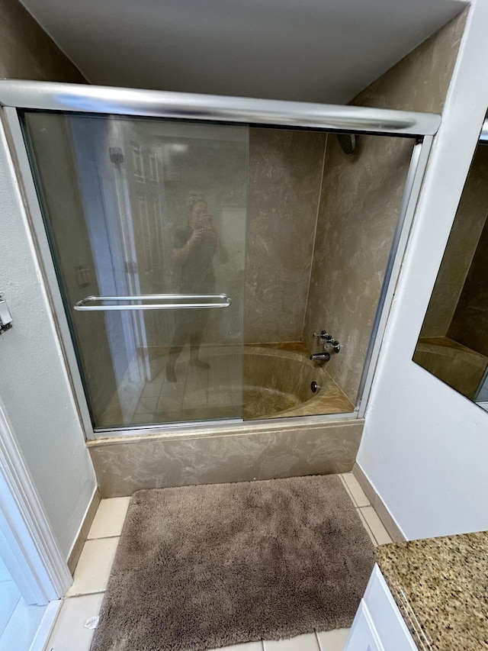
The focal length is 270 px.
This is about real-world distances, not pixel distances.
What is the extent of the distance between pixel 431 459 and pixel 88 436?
1463mm

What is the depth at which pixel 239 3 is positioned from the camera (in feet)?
2.87

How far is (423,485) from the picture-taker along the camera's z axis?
41.9 inches

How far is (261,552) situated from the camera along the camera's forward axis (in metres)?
1.15

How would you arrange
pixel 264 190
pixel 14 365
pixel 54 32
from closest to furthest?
pixel 14 365
pixel 54 32
pixel 264 190

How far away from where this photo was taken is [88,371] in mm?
1269

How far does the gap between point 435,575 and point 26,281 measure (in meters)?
1.27

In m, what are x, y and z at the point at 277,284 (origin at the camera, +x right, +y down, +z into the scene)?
(0.28, -0.34, 2.24)

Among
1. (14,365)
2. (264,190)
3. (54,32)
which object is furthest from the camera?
(264,190)

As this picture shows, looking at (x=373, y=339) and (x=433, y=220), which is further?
(x=373, y=339)

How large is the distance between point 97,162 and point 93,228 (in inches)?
10.7

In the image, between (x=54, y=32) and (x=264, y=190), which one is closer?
(x=54, y=32)

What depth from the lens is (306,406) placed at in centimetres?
151

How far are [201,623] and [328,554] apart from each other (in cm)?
56

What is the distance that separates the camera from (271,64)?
4.01 ft

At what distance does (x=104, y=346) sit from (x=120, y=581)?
970mm

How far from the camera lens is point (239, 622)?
0.95 m

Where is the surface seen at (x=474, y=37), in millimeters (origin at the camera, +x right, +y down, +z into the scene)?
(736, -918, 864)

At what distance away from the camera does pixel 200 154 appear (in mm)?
1181

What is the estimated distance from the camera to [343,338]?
1.65 metres

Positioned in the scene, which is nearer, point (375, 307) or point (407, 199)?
point (407, 199)

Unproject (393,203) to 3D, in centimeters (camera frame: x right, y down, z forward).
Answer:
(67, -54, 120)

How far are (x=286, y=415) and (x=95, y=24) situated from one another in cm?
180
